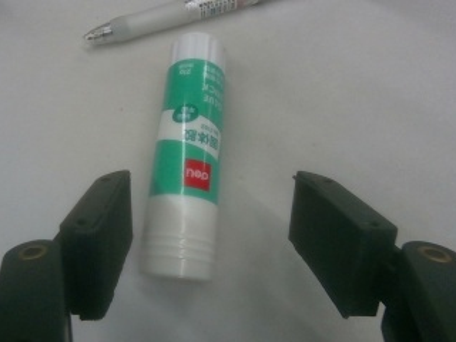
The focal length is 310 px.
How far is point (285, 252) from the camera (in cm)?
11.6
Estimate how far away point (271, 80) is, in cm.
14.4
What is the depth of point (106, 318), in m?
0.113
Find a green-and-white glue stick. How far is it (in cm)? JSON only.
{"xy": [187, 150], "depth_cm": 10.6}
